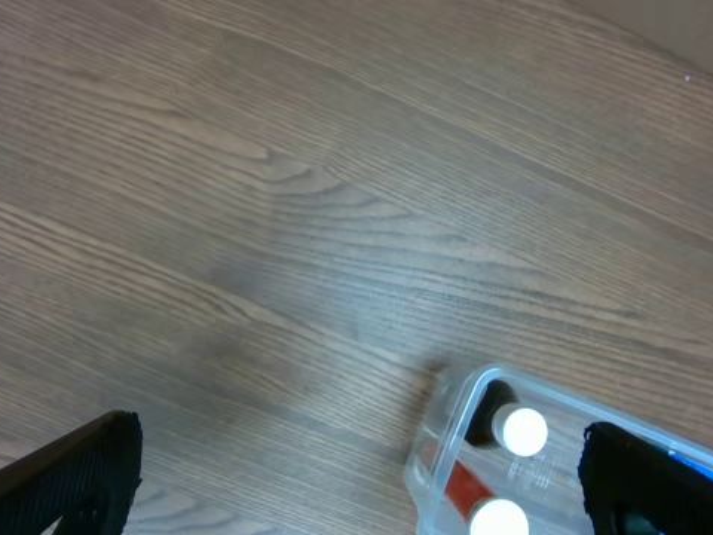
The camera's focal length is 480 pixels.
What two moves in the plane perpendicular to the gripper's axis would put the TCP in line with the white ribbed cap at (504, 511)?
To center the white ribbed cap at (504, 511) on the tool axis, the gripper moves 8.2 cm to the right and 17.3 cm down.
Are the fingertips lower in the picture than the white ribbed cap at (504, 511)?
No.
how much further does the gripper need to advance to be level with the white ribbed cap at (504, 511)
Along where the gripper points, the separation between its tips and the white ribbed cap at (504, 511) is 11.4 cm.
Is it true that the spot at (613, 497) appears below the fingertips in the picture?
Yes.
